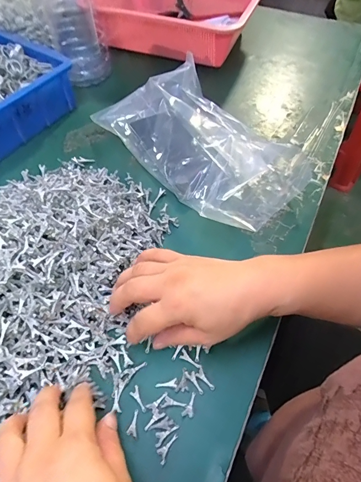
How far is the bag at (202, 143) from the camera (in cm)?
44.9
